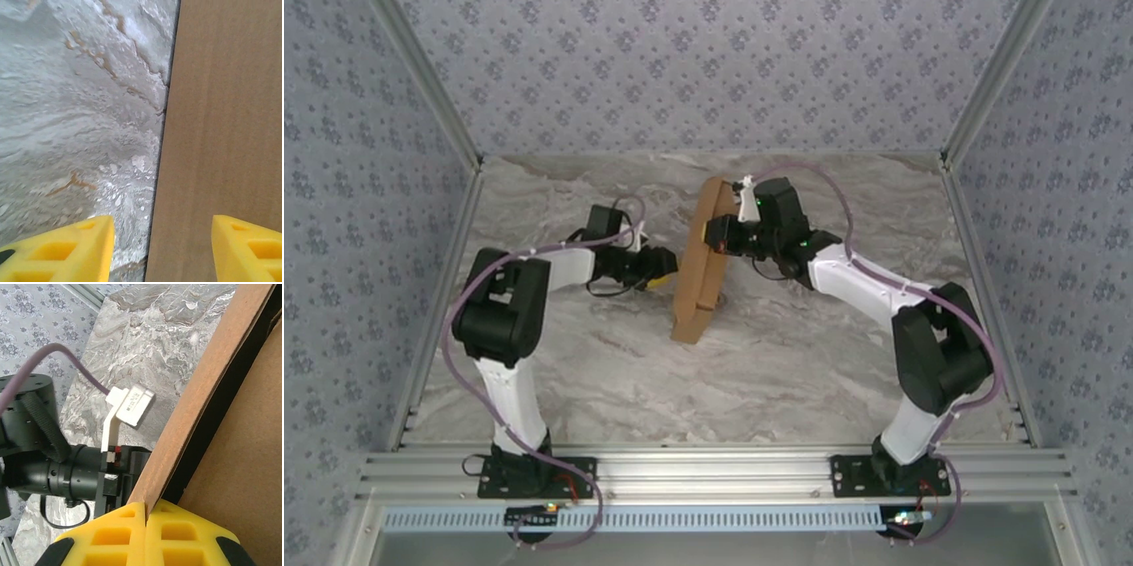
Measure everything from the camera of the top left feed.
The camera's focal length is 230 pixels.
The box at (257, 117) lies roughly 59 millimeters from the fingertips.
